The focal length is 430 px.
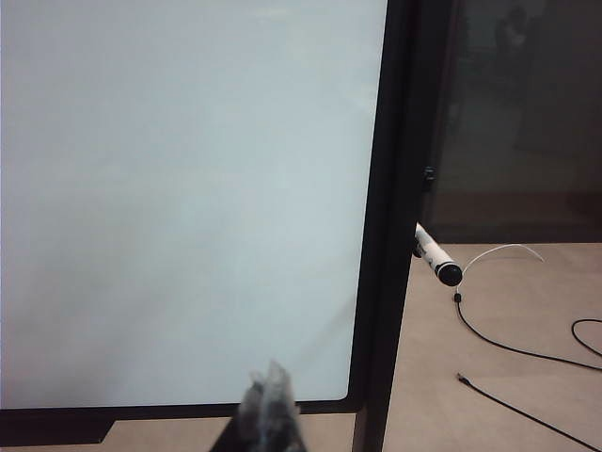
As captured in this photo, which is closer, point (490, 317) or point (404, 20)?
point (404, 20)

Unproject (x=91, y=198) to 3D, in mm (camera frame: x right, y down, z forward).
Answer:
(-151, -19, 303)

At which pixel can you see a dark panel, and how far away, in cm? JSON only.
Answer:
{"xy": [517, 112], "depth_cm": 188.1}

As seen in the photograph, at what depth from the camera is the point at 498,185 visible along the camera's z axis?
2.031 metres

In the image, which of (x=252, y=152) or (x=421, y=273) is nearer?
(x=252, y=152)

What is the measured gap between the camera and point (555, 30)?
174.4 cm

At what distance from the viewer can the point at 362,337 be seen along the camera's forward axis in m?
0.367

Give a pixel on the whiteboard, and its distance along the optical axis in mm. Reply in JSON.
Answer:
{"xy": [180, 187], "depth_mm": 304}

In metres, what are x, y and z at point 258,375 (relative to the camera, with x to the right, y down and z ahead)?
(-0.042, 0.132, 0.377)

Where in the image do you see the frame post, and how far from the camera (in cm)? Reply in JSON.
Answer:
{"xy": [396, 235], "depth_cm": 31.5}

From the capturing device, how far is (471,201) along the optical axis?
205.5cm

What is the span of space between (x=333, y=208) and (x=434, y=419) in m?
1.073

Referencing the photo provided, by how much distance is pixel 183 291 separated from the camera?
339 mm

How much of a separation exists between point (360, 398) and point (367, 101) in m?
0.267

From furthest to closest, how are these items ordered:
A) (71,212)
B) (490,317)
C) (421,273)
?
(421,273), (490,317), (71,212)

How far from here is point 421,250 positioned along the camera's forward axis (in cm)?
31.0

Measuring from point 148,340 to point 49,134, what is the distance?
17.5 centimetres

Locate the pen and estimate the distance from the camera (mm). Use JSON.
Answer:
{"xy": [435, 255], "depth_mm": 292}

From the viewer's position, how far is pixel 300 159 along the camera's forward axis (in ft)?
0.987

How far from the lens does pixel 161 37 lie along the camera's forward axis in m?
0.264

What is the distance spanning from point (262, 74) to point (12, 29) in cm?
15.2
